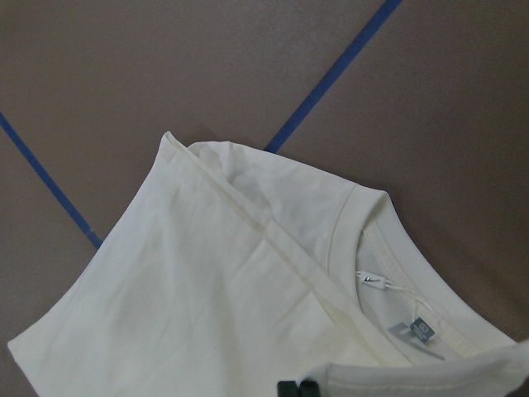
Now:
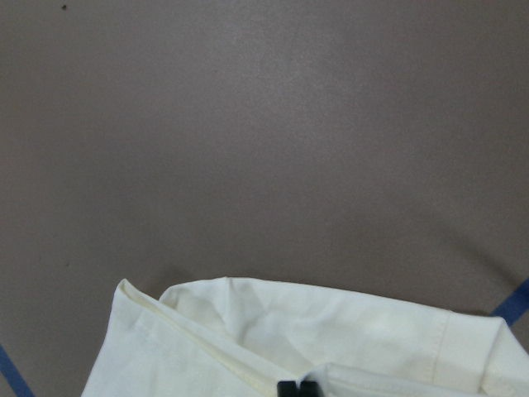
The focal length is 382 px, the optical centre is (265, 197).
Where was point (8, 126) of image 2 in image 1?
[42, 42]
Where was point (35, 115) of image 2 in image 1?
[57, 32]
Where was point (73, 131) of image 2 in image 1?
[78, 38]
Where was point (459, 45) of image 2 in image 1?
out of view
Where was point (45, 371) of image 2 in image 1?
[70, 182]
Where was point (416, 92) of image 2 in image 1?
out of view
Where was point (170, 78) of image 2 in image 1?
out of view
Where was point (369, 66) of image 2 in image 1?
out of view
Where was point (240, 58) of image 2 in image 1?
out of view
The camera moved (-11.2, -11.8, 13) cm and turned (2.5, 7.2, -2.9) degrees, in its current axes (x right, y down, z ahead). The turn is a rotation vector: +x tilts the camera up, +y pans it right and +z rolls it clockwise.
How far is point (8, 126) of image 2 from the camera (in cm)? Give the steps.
Match in image 1: (42, 42)
Lens distortion: small
Without the rotation = (42, 42) rotated by (-2.5, -7.2, 2.9) degrees = (-14, 36)
Parallax in y = 36 - 126 = -90 px
Pixels from centre = 36 - 197 = -161 px
Depth = (focal length · move down - pixels from centre · move ahead) / parallax = (382 · (-11.8) - (-161) · 13) / (-90) = (-4507.6 - (-2093)) / (-90) = -2414.6 / (-90) = 26.8 cm
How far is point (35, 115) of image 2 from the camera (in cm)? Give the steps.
Match in image 1: (57, 32)
Lens distortion: small
Without the rotation = (57, 32) rotated by (-2.5, -7.2, 2.9) degrees = (4, 27)
Parallax in y = 27 - 115 = -88 px
Pixels from centre = 27 - 197 = -170 px
Depth = (focal length · move down - pixels from centre · move ahead) / parallax = (382 · (-11.8) - (-170) · 13) / (-88) = (-4507.6 - (-2210)) / (-88) = -2297.6 / (-88) = 26.1 cm
